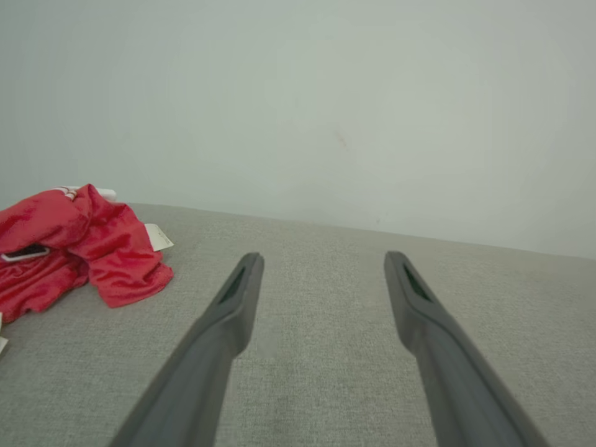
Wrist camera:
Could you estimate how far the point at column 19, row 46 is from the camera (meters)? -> 0.531m
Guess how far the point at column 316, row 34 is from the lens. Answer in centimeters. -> 54.8cm
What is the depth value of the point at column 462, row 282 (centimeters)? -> 34.2cm
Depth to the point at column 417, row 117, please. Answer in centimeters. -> 62.3cm
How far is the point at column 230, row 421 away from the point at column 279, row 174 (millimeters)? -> 534mm
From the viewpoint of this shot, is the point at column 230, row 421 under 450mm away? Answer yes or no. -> yes
